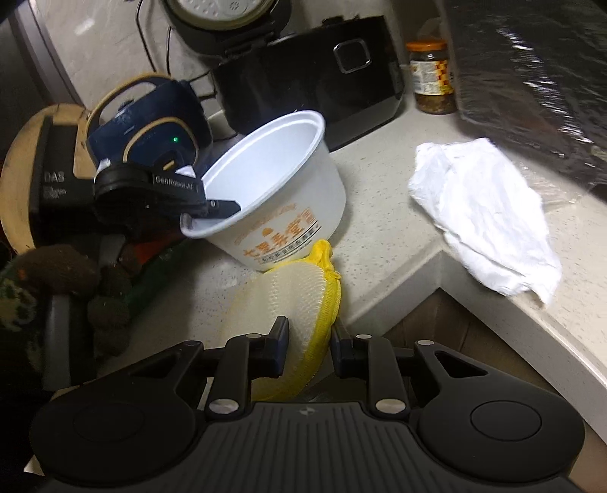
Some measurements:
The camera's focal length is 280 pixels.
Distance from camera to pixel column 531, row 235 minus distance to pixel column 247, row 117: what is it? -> -0.198 metres
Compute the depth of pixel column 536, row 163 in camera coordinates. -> 0.216 metres
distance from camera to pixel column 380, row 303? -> 0.202 metres
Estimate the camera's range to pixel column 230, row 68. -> 0.303 metres
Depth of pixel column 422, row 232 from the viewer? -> 0.224 metres
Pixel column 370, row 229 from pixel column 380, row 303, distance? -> 0.074 metres
